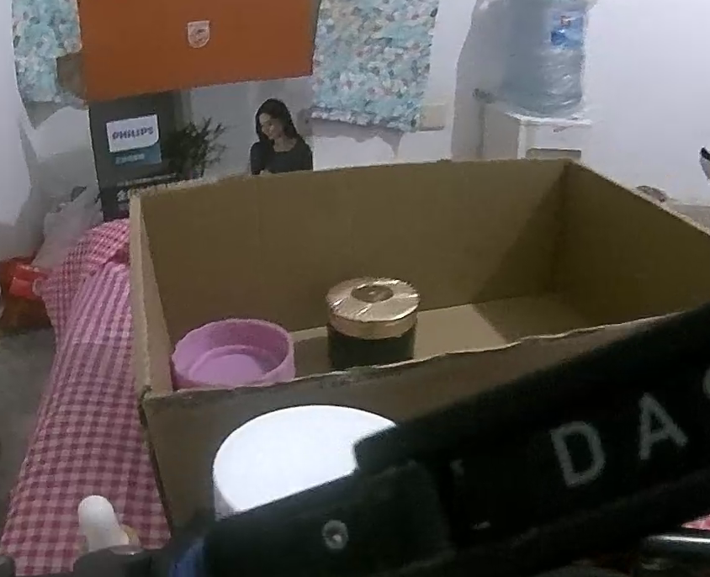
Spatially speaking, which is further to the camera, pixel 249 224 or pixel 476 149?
pixel 476 149

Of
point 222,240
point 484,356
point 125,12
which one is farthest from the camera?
point 125,12

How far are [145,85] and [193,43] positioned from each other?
12.6 cm

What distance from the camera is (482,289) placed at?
493 mm

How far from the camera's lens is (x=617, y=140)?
218.3 centimetres

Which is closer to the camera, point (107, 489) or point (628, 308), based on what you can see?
point (107, 489)

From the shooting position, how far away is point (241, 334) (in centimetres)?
41.3

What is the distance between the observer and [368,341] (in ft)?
1.27

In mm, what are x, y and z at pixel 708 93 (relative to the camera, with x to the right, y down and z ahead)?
(1407, -822, 2153)

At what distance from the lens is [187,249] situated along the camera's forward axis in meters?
0.41

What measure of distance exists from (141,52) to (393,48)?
3.380ft

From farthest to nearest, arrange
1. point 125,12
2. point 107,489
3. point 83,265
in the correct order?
1. point 125,12
2. point 83,265
3. point 107,489

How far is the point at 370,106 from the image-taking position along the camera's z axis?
6.639 feet

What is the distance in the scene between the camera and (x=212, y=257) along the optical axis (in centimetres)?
41.3

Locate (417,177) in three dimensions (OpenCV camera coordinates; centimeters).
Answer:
(4.4, -7.9, 43.9)

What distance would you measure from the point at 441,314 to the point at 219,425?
304 millimetres

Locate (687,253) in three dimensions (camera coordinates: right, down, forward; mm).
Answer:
(206, -28, 353)

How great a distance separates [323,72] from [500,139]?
2.002ft

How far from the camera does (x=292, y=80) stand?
1274 millimetres

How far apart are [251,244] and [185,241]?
4.5 centimetres

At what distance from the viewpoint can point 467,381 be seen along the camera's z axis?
22.2cm

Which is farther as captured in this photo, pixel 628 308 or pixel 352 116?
pixel 352 116

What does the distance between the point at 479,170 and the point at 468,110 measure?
1.74 m
